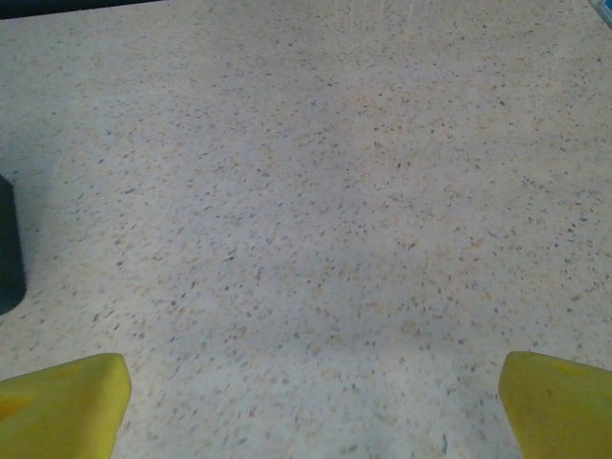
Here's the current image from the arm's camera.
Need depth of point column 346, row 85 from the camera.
0.313 metres
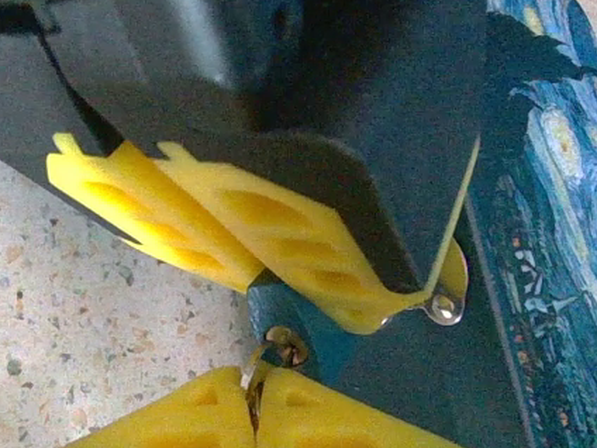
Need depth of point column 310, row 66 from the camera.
0.053 metres
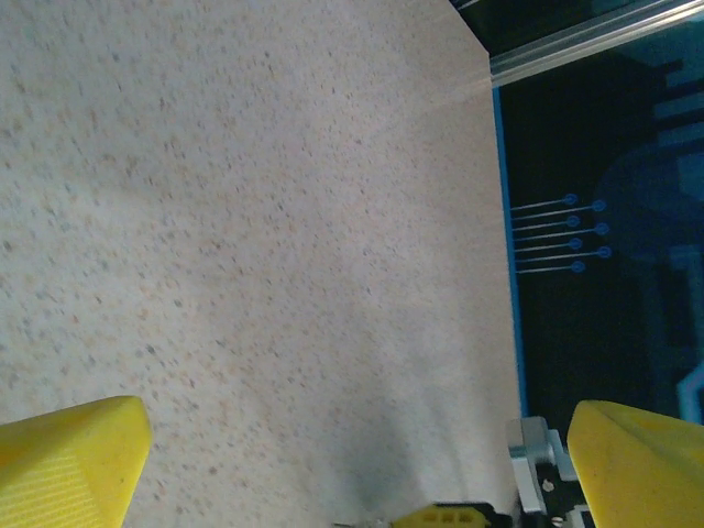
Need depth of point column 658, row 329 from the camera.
0.607 metres
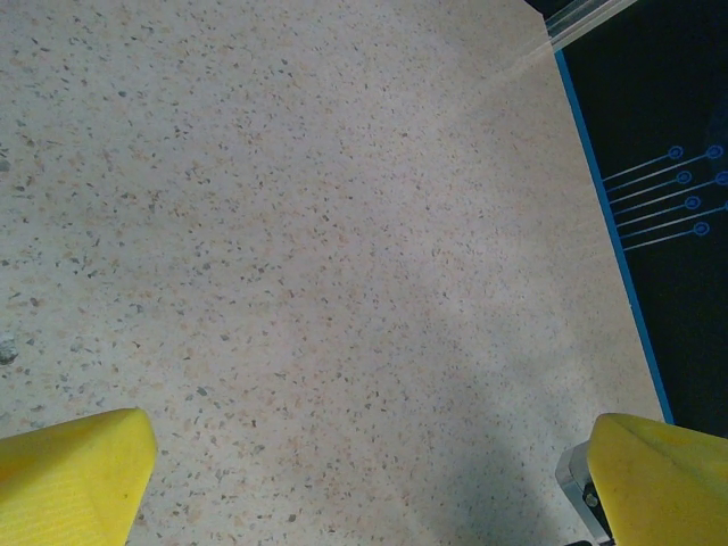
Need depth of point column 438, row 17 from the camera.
0.439 metres
